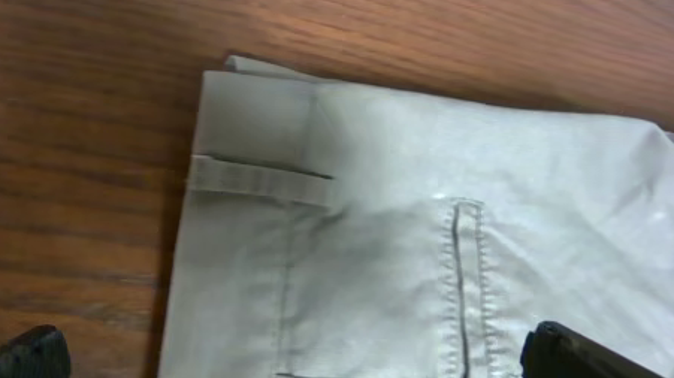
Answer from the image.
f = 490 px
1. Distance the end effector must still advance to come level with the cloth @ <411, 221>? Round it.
0.09 metres.
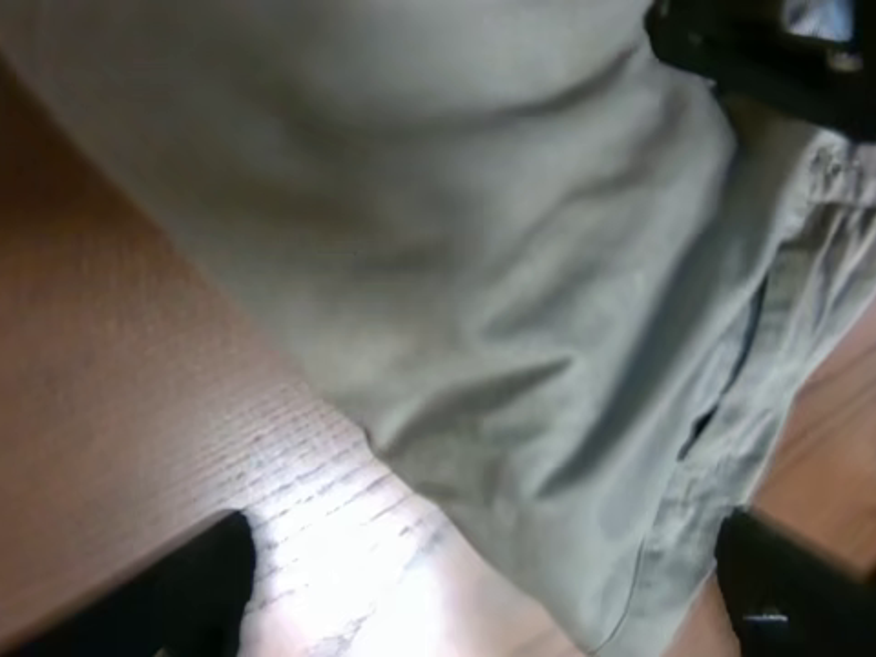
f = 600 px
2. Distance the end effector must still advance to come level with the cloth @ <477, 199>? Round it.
0.13 metres.
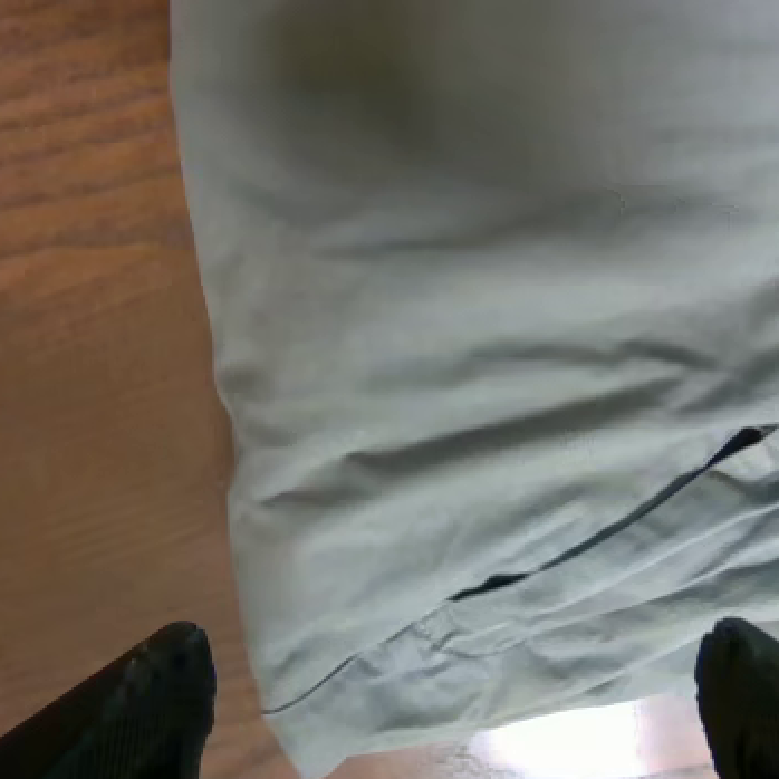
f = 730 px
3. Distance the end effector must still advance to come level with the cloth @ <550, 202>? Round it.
0.12 metres.
